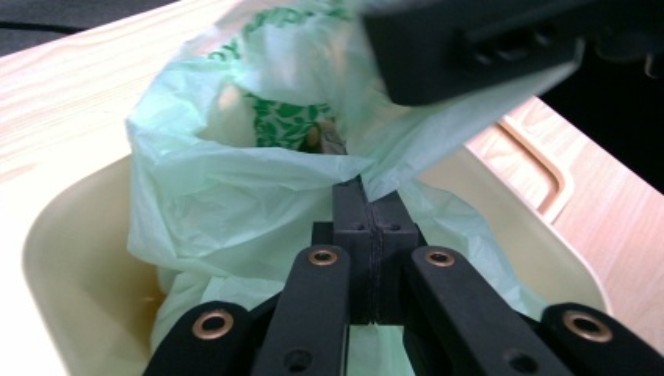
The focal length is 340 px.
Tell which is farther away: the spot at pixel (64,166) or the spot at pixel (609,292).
The spot at pixel (609,292).

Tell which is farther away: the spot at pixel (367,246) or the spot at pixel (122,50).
The spot at pixel (122,50).

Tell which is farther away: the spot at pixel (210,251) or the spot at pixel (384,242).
The spot at pixel (210,251).

